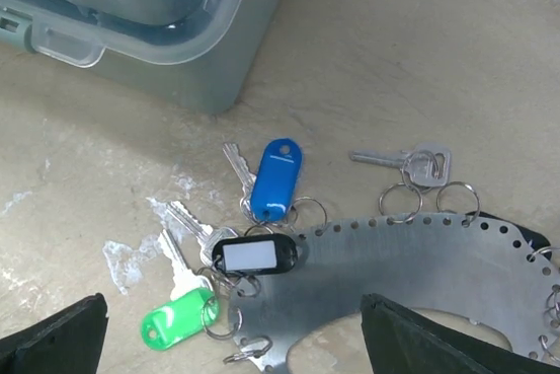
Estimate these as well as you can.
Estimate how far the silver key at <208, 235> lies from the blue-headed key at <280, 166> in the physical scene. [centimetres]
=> My estimate is 5.7 centimetres.
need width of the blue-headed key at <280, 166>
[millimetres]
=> Roughly 22 millimetres.
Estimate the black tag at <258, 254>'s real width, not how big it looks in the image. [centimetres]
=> roughly 2.2 centimetres
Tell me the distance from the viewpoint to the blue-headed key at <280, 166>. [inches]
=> Depth: 9.8 inches.
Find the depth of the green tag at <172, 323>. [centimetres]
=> Looks like 24.6 centimetres.
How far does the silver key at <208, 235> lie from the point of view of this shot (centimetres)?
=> Roughly 25.6 centimetres.
